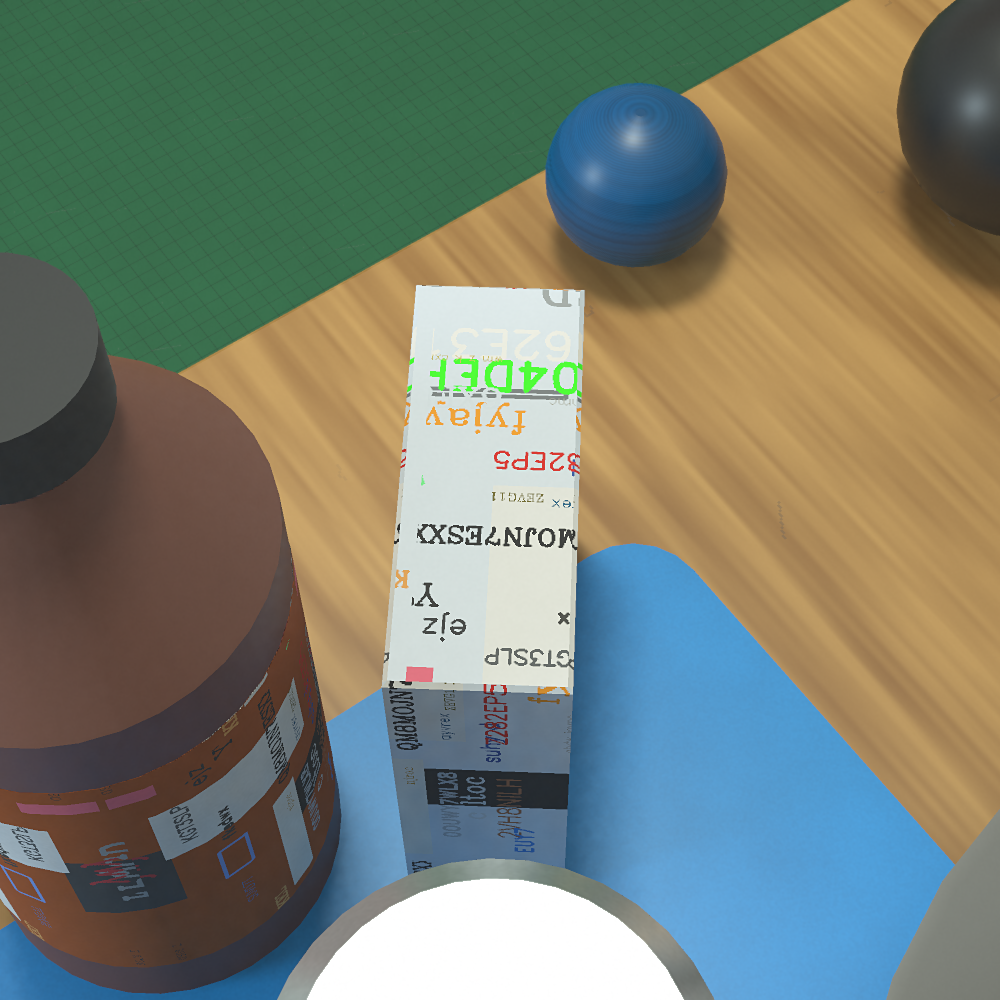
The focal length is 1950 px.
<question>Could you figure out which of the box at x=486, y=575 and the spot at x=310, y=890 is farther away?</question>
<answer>spot at x=310, y=890</answer>
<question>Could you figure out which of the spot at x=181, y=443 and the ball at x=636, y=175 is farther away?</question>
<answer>ball at x=636, y=175</answer>
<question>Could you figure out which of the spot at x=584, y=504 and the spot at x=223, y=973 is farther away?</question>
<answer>spot at x=584, y=504</answer>
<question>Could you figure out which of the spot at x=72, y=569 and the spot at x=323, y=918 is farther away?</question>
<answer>spot at x=323, y=918</answer>
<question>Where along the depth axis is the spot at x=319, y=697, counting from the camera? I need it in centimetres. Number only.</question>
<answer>33.4</answer>
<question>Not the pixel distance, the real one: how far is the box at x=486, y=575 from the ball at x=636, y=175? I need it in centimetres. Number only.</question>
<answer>13.5</answer>
